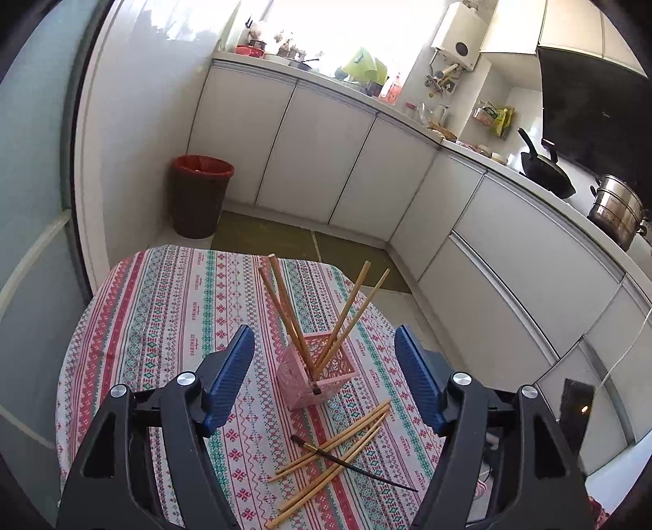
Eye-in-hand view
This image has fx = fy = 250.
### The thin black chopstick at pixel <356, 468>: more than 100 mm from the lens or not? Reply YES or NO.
YES

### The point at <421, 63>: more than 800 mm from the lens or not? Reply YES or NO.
YES

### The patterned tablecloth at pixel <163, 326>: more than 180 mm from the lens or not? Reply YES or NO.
YES

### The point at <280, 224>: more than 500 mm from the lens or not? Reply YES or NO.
YES

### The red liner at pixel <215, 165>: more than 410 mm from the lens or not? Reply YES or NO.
YES

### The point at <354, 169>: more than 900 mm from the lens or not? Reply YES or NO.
YES

